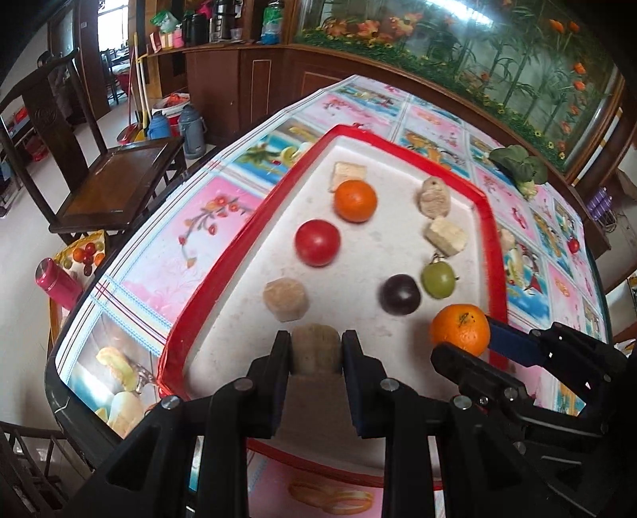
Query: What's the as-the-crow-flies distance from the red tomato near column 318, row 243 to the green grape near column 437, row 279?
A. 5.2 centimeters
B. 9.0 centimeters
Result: B
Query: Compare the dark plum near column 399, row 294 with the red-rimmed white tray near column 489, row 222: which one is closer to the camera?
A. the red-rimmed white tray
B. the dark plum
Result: B
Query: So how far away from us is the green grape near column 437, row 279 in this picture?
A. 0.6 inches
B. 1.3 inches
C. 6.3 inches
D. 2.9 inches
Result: C
